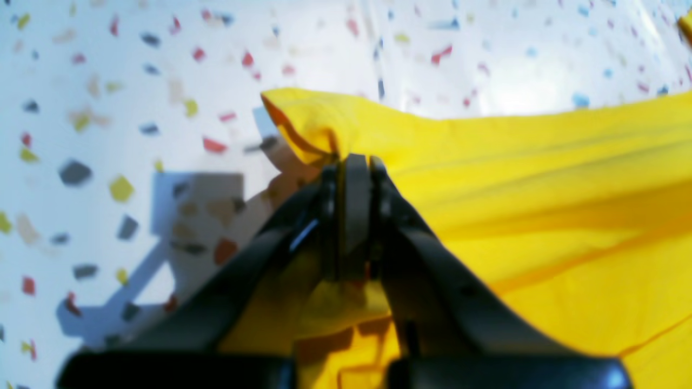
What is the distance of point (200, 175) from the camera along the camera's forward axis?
153 mm

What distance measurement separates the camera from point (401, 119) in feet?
0.515

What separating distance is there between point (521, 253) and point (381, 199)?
105mm

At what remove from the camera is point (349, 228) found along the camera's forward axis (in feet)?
0.307

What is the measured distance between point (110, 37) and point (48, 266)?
0.126 metres

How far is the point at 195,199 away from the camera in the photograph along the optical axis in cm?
15.0

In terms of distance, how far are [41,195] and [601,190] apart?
0.290 meters

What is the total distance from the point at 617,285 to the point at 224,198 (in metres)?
0.221

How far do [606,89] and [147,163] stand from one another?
302 millimetres

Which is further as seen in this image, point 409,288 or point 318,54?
point 318,54

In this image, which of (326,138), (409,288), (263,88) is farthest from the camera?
(263,88)

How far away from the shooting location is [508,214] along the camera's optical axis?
0.502ft

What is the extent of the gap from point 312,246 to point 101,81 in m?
0.160

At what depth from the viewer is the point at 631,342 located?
15.7cm

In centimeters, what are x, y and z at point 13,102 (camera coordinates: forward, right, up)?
(14.7, -17.4, 4.9)

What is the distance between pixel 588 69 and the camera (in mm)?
212

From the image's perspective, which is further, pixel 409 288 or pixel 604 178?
pixel 604 178

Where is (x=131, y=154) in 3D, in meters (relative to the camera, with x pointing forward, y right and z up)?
(0.150, -0.113, 0.022)

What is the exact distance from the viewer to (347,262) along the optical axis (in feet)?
0.321

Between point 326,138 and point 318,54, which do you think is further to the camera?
point 318,54

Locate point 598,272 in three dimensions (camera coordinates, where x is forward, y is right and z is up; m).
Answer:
(0.163, 0.138, -0.042)

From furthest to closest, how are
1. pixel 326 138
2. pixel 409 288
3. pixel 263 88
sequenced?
pixel 263 88, pixel 326 138, pixel 409 288

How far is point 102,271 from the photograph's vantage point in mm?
136
